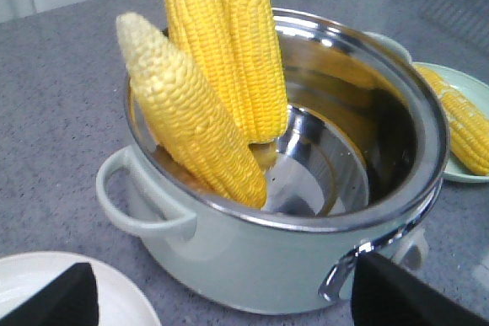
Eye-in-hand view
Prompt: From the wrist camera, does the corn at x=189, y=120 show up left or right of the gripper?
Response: Left

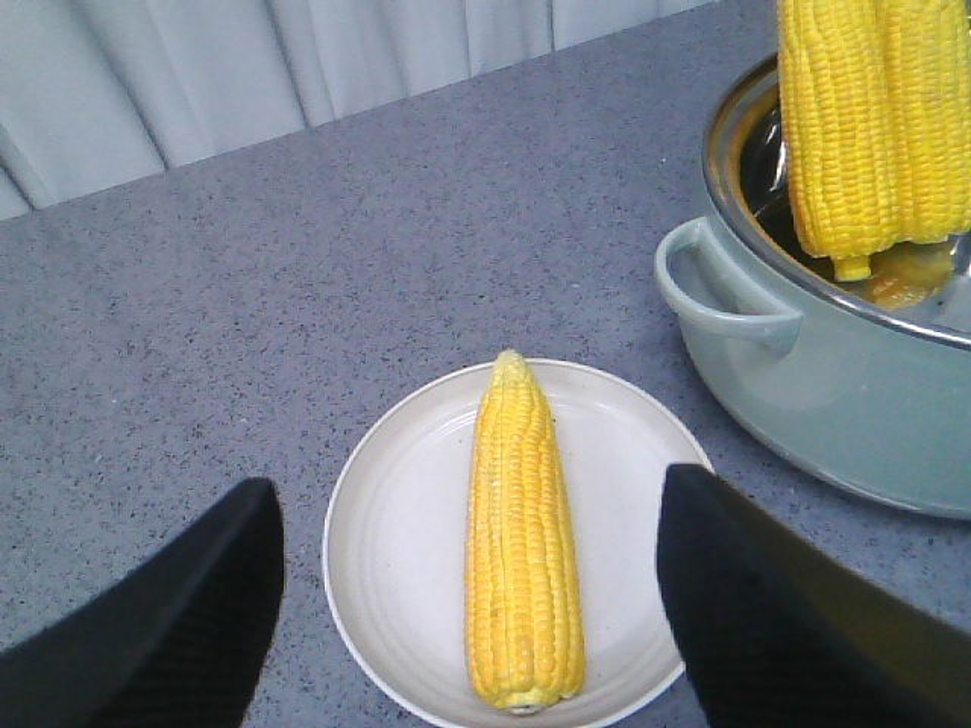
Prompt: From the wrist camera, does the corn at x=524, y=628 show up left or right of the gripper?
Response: Right

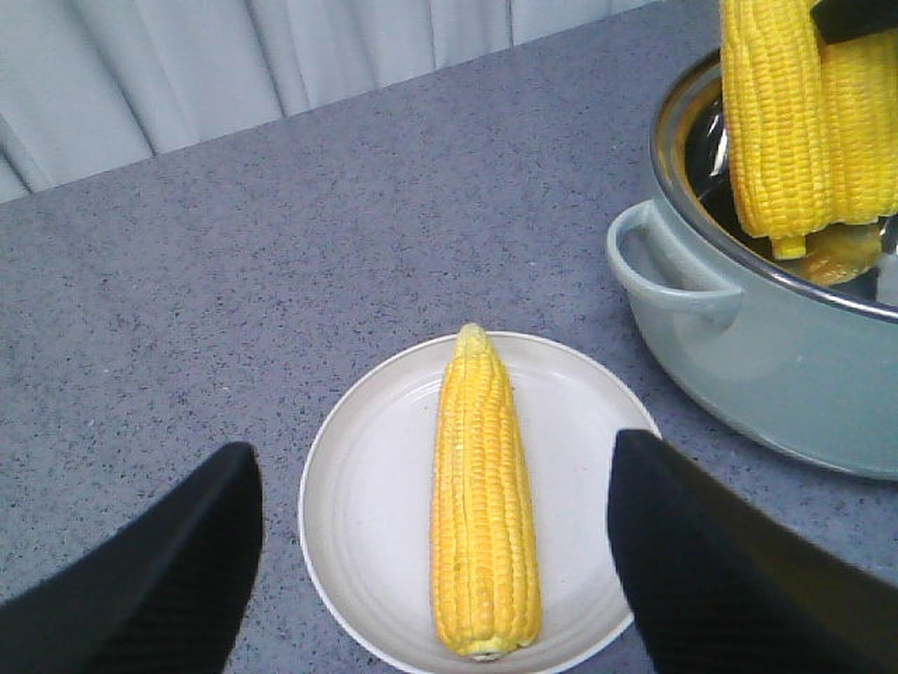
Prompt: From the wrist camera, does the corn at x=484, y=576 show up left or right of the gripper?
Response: Right

